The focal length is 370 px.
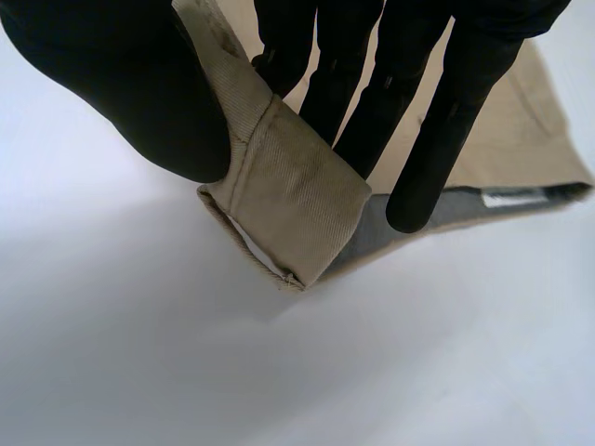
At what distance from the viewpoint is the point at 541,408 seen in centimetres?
28.8

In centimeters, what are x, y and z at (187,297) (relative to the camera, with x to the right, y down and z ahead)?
(-7.5, 5.5, 25.8)

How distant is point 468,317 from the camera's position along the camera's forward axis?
296 millimetres

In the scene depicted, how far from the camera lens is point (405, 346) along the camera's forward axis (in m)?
0.280

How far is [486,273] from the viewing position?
299 millimetres

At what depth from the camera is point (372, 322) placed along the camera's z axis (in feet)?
0.912

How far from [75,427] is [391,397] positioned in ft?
0.694

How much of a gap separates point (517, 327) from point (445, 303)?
0.223 feet

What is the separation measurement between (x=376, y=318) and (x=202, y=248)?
14.1cm

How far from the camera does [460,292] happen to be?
298mm

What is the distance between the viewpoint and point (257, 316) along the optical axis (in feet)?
0.863

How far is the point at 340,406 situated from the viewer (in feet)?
0.852

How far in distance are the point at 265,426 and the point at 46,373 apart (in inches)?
5.62

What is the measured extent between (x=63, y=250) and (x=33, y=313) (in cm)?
4.3

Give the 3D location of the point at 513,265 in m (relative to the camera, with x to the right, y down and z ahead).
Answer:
(0.184, 0.038, 0.305)

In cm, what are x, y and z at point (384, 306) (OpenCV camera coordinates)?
(7.0, 6.7, 28.3)

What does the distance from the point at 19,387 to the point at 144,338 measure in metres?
0.075

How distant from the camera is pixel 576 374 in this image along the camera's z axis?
296mm
